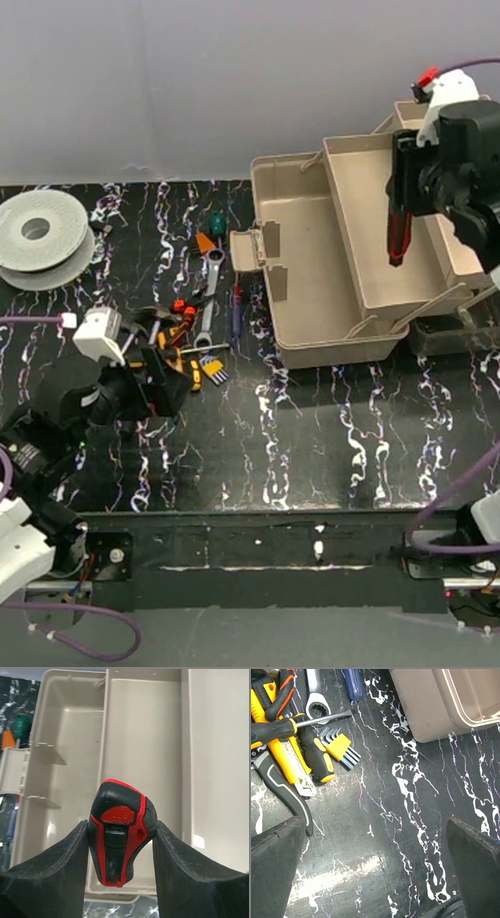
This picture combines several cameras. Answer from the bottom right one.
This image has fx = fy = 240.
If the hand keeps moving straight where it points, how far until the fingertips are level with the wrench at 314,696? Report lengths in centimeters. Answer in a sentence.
Counting only the direction the gripper points, the wrench at 314,696 is ahead of the jaw tips by 20.1cm.
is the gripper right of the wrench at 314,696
Yes.
